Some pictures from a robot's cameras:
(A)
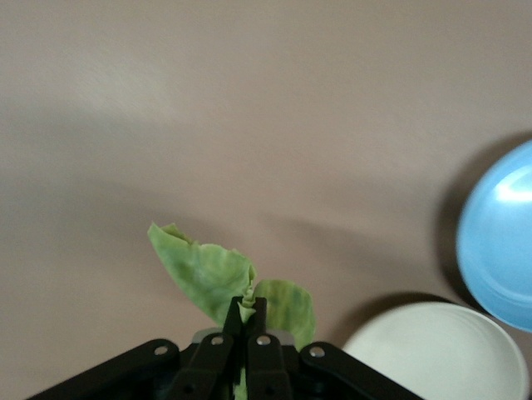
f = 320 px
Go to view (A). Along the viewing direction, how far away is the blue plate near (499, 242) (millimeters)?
317
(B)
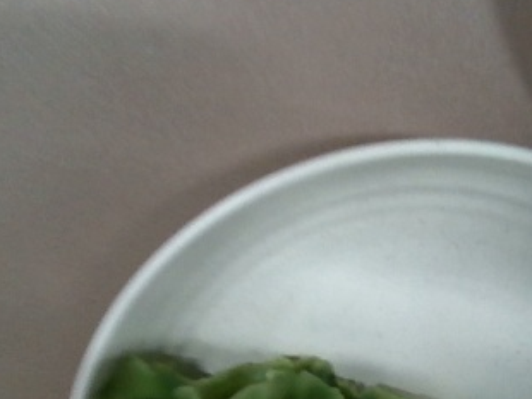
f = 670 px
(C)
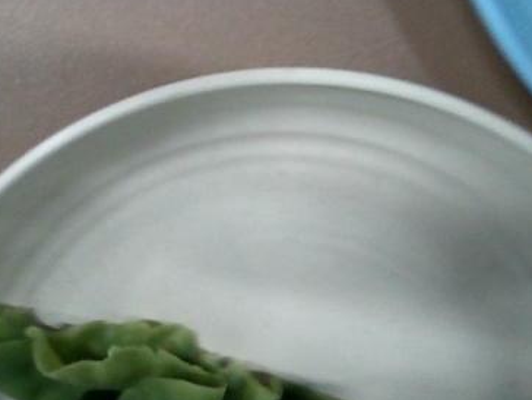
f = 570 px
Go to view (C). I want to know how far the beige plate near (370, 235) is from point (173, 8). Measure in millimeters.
73
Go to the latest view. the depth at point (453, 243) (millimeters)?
141
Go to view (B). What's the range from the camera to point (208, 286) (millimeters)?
183
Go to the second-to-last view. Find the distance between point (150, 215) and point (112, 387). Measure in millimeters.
49
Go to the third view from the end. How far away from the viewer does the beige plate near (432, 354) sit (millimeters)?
346
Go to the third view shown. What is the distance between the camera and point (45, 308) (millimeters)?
142
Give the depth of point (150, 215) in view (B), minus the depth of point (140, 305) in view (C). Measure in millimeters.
49
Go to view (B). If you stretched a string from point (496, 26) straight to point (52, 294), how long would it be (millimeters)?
146
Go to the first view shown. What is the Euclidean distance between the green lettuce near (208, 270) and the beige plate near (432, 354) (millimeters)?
311
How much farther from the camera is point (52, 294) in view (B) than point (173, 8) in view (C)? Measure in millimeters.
64
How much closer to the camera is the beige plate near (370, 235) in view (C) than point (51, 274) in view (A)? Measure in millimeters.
212
